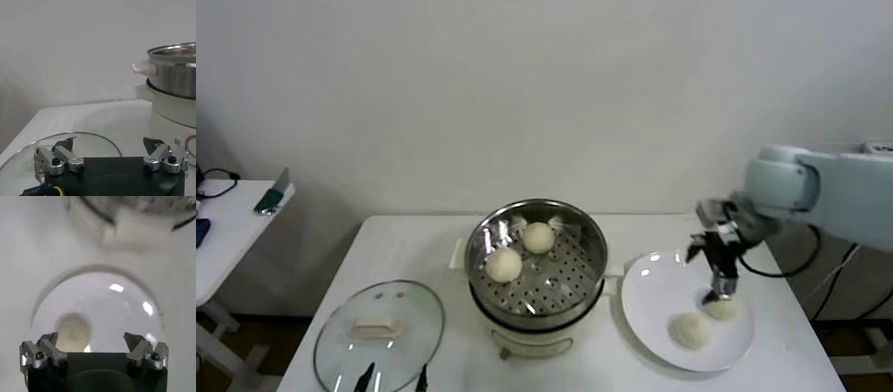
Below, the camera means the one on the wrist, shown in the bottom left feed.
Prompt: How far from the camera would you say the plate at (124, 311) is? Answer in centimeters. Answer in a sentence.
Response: The distance between the lens and the plate at (124, 311) is 41.6 cm.

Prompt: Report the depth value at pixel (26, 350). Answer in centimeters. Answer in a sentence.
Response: The estimated depth of pixel (26, 350) from the camera is 15.6 cm.

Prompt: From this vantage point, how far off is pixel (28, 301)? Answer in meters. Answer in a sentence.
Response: The z-distance from the camera to pixel (28, 301) is 0.389 m.

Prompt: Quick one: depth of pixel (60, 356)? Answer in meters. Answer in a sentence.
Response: The camera is separated from pixel (60, 356) by 0.147 m.

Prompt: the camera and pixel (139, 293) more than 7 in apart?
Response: yes

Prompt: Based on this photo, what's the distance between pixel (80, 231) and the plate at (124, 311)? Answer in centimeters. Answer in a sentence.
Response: Measured in 3D, the distance from pixel (80, 231) to the plate at (124, 311) is 21.8 cm.

